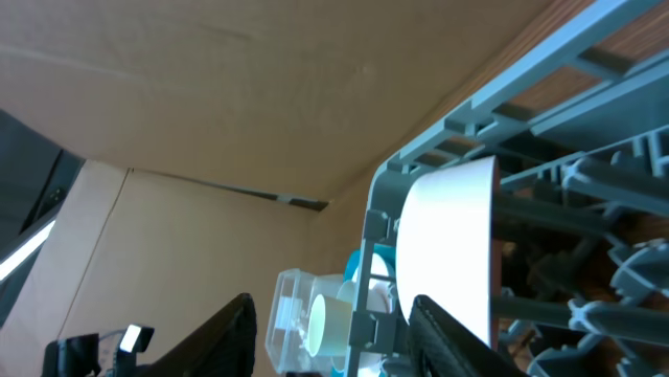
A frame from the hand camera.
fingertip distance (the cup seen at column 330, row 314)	356 millimetres
